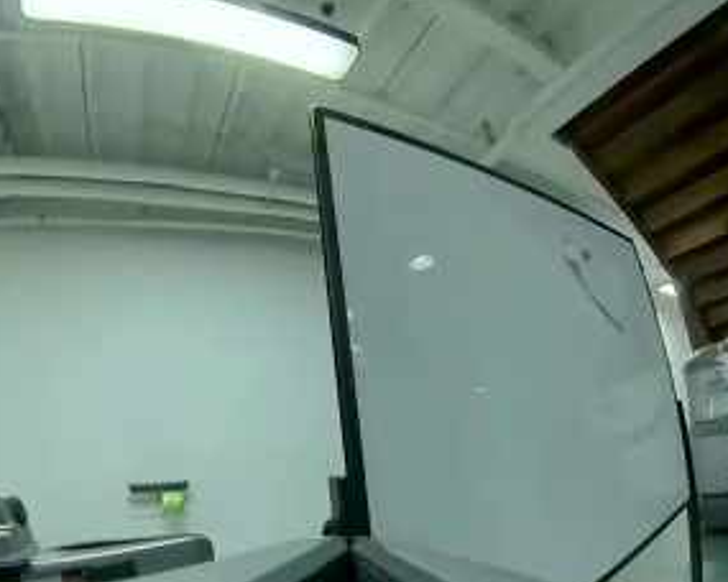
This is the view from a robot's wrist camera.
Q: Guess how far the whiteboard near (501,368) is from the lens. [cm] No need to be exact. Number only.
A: 61
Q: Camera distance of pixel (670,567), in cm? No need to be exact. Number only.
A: 134
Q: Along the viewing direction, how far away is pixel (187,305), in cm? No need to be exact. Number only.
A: 210
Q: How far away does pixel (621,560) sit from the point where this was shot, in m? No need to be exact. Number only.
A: 0.60
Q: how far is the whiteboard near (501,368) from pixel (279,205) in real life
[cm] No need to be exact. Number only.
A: 190
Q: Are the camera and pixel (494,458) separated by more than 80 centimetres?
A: no
